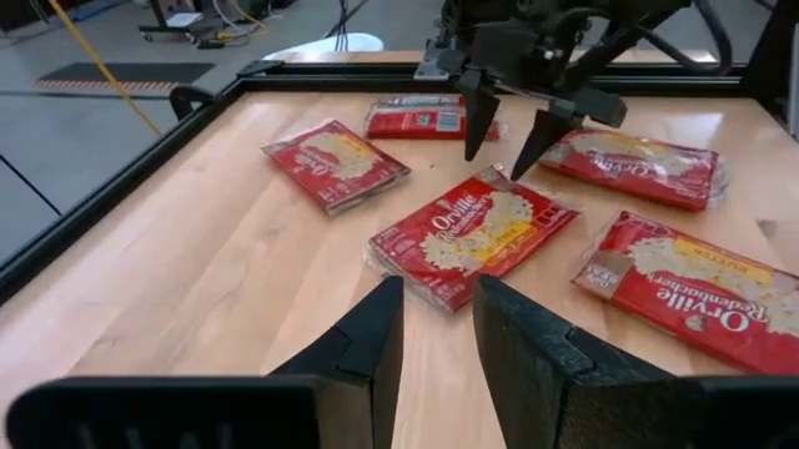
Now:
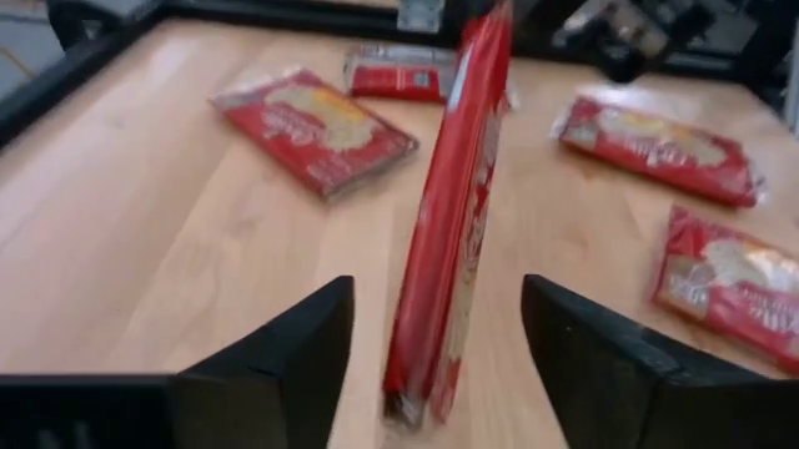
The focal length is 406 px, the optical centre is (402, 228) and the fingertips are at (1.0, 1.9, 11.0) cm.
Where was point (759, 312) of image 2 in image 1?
[667, 295]
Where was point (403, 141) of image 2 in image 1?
[397, 169]
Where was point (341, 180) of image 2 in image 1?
[341, 199]
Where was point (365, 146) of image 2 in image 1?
[364, 174]
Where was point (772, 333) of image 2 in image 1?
[674, 312]
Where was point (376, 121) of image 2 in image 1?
[379, 155]
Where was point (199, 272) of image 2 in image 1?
[235, 264]
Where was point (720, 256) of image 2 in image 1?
[647, 250]
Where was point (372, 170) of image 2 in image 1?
[366, 191]
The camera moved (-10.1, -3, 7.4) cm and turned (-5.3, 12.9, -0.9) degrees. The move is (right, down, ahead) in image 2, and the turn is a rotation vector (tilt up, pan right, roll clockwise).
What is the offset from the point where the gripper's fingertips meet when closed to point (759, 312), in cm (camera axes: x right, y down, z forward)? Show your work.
In image 1: (667, 295)
Lens distortion: small
With the camera's turn undone = (667, 295) rotated by (5.3, -12.9, 0.9) degrees = (549, 255)
Parallax in x = 549 - 759 = -210 px
Pixels from centre = 549 - 402 = 147 px
Depth = (focal length · move right - pixels from centre · move ahead) / parallax = (406 · (-10.1) - 147 · 7.4) / (-210) = (-4100.6 - 1087.8) / (-210) = -5188.4 / (-210) = 24.7 cm
Right of the camera ≈ 22.0 cm
Down from the camera ≈ 5.2 cm
From the fingertips = (right, down, depth) - fingertips = (22.0, 5.2, 24.7) - (1.0, 1.9, 11.0) = (21.0, 3.3, 13.7) cm
Is that point where the fingertips would close? no
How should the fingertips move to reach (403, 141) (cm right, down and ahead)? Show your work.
In image 1: (397, 169)
Lens distortion: small
With the camera's turn undone = (397, 169) rotated by (5.3, -12.9, 0.9) degrees = (304, 127)
Parallax in x = 304 - 403 = -99 px
Pixels from centre = 304 - 402 = -98 px
Depth = (focal length · move right - pixels from centre · move ahead) / parallax = (406 · (-10.1) - (-98) · 7.4) / (-99) = (-4100.6 - (-725.2)) / (-99) = -3375.4 / (-99) = 34.1 cm
Right of the camera = (x - centre x) · depth / focal length = (403 - 402) · 34.1 / 406 = 0.1 cm
Down from the camera = (y - centre y) · depth / focal length = (141 - 228) · 34.1 / 406 = -7.3 cm
From the fingertips = (right, down, depth) - fingertips = (0.1, -7.3, 34.1) - (1.0, 1.9, 11.0) = (-0.9, -9.2, 23.1) cm
Is that point where the fingertips would close? no
